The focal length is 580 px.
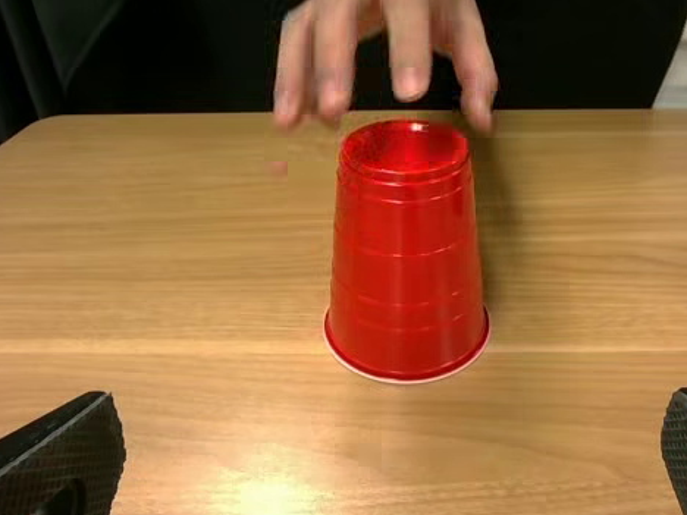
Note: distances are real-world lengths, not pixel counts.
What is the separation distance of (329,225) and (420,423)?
187 mm

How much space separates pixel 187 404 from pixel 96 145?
365 mm

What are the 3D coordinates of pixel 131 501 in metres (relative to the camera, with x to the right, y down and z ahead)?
(-0.090, 0.104, 0.257)

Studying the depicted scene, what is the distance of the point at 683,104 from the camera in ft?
1.992

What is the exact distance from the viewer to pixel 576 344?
311mm

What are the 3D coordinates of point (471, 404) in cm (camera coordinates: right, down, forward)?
(6.4, 7.3, 28.4)

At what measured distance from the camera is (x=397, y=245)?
0.258 meters

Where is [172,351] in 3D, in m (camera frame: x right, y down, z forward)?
(-0.095, 0.052, 0.330)

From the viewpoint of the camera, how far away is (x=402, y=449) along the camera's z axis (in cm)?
26.6

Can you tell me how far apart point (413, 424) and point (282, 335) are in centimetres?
9.6

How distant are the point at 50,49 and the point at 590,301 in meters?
0.654

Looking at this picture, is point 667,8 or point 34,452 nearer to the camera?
point 34,452

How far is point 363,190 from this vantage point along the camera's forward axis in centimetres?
25.7

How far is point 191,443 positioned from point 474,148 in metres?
0.358

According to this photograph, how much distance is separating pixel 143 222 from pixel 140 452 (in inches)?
8.46

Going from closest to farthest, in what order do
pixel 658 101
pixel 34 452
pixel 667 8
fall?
pixel 34 452 → pixel 667 8 → pixel 658 101

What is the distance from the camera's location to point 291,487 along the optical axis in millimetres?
255

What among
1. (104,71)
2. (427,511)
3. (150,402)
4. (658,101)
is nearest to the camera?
(427,511)

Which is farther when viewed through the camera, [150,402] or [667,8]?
[667,8]

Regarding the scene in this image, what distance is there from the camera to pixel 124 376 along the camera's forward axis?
31.7 cm

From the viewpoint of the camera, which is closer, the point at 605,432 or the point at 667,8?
the point at 605,432

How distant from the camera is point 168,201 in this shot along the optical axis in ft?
1.546

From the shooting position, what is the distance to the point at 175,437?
28.2 cm
